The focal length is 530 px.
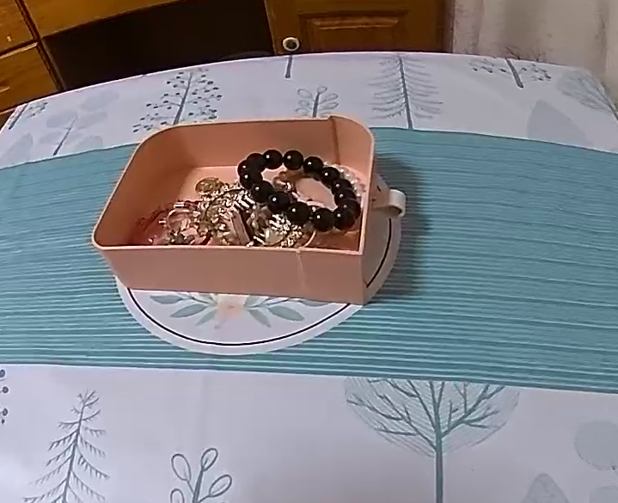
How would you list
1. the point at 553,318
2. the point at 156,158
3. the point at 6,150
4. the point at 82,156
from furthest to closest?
the point at 6,150, the point at 82,156, the point at 156,158, the point at 553,318

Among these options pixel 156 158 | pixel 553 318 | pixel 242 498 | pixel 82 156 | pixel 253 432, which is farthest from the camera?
pixel 82 156

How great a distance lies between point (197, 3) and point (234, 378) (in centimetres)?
95.0

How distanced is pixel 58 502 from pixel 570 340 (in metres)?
0.326

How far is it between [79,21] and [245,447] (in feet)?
3.442

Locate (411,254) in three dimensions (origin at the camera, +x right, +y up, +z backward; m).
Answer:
(0.067, -0.001, -0.345)

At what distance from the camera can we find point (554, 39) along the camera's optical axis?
627mm

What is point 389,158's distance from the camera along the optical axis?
41.0 centimetres

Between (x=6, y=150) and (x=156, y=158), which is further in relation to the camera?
(x=6, y=150)

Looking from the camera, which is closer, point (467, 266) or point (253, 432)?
point (253, 432)

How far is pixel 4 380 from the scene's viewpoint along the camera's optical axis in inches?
12.48

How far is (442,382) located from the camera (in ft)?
0.929

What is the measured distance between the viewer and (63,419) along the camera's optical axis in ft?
0.957

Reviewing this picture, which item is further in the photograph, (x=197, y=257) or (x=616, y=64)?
(x=616, y=64)

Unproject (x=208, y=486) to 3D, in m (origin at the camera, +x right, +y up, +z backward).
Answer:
(-0.054, -0.124, -0.256)

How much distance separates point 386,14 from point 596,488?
97.5 cm

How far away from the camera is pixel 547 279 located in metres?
0.324

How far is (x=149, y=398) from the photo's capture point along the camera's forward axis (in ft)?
0.968

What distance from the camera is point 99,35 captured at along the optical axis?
1053 millimetres

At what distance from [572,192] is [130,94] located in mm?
436

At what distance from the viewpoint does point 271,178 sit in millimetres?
405

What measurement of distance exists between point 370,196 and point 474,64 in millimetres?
278

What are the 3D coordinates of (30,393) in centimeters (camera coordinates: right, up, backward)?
(-18.7, -8.6, -30.7)
